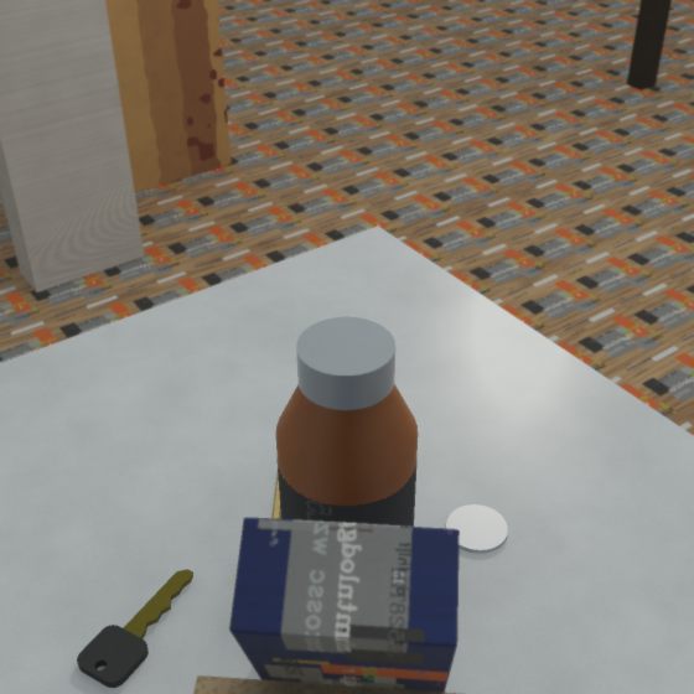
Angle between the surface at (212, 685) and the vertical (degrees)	90°
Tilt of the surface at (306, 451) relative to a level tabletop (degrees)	66°
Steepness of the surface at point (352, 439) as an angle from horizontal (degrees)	66°
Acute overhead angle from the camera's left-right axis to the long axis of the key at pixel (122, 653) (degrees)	59°
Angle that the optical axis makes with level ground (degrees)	36°
